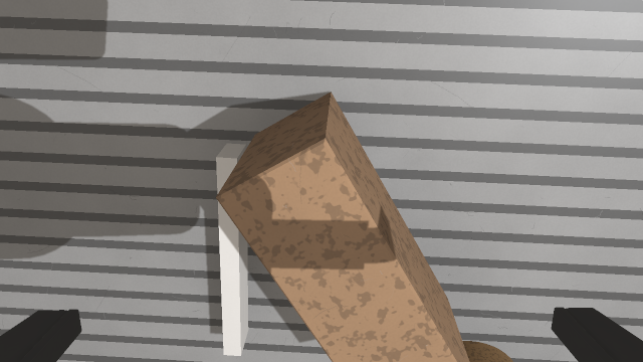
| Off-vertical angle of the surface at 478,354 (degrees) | 7 degrees |
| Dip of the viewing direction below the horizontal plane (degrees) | 68 degrees |
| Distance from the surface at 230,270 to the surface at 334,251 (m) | 0.08 m |
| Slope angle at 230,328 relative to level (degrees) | 0 degrees |
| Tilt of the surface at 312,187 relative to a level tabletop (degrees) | 0 degrees |
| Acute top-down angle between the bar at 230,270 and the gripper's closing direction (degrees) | 87 degrees |
